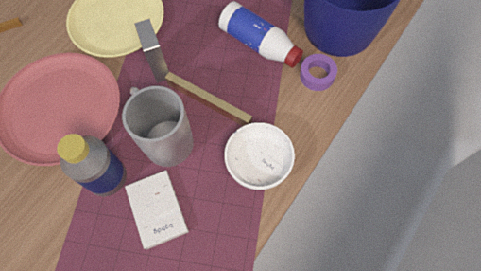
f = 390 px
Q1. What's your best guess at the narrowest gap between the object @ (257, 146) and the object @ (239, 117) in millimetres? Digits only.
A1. 8

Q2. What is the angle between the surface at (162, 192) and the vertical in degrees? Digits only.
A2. 90

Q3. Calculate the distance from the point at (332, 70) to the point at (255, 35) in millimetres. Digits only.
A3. 121

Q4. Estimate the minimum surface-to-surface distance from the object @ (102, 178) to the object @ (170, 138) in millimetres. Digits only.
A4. 31

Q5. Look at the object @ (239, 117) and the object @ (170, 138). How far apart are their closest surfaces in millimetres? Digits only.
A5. 41

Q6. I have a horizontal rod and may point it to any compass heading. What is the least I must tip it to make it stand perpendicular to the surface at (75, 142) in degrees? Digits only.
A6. 90

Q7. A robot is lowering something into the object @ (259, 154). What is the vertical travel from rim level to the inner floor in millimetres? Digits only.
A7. 23

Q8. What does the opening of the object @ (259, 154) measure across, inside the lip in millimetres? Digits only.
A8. 85

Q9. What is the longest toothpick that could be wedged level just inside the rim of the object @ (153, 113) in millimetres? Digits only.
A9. 65

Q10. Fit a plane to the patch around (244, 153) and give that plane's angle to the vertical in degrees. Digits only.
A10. 90

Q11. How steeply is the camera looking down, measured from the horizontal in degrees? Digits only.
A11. 67

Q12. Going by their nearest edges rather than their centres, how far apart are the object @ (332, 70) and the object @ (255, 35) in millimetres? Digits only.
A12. 7

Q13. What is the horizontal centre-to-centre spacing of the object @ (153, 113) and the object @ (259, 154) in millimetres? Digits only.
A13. 128

